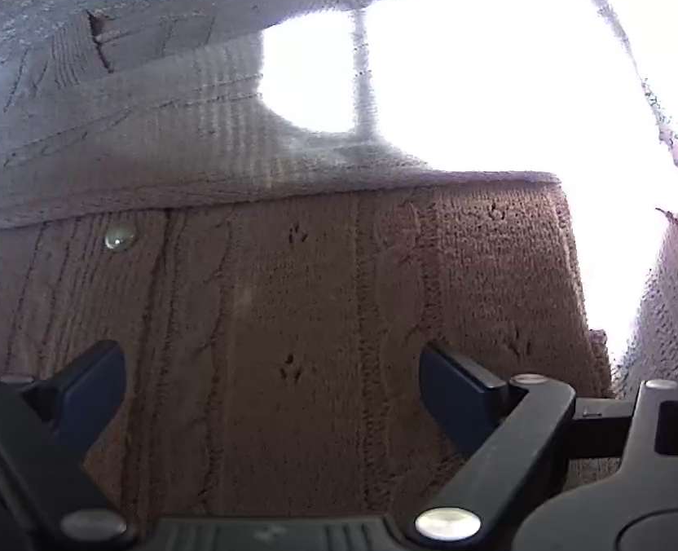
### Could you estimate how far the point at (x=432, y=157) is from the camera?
I'd estimate 0.219 m.

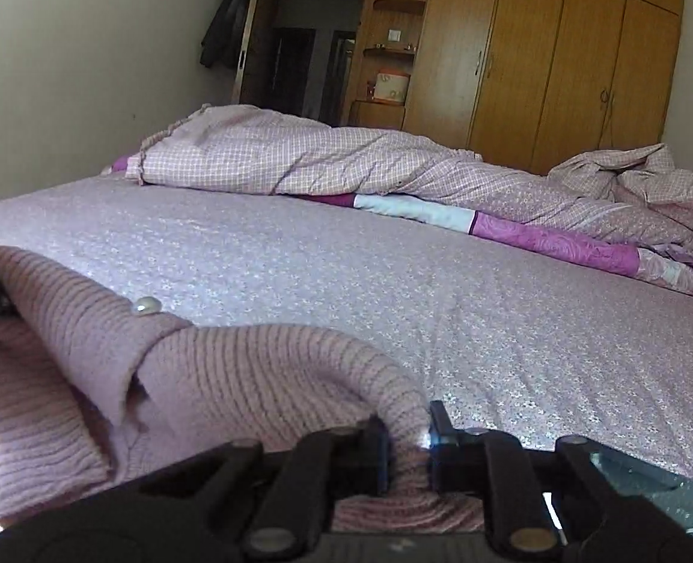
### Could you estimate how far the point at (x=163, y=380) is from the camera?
I'd estimate 0.152 m.

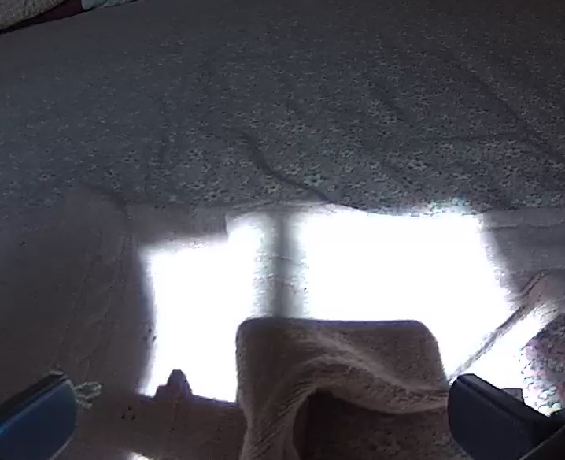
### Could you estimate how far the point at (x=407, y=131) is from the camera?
I'd estimate 0.426 m.

